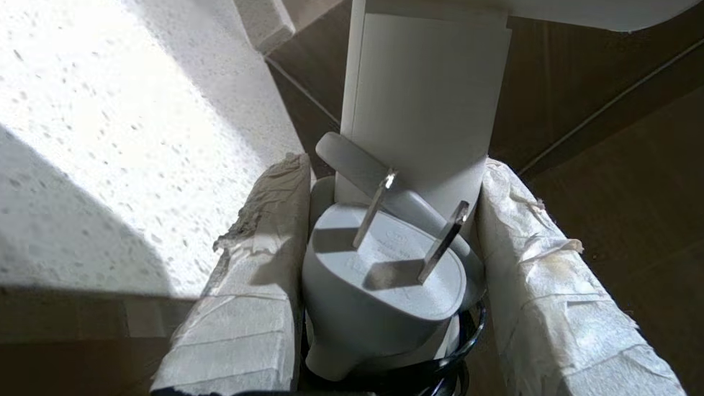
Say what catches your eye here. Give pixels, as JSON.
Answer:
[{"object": "hair dryer", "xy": [423, 104]}, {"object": "pale speckled countertop", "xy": [70, 118]}, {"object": "white plug", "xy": [380, 284]}]

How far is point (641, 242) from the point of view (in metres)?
0.96

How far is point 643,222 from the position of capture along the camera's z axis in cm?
97.0

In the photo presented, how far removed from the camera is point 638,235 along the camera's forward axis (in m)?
0.97

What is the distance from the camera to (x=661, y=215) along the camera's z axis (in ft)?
3.15

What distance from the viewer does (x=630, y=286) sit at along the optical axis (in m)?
0.91

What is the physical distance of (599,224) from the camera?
1.00 metres

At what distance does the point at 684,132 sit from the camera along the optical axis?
91.3 centimetres
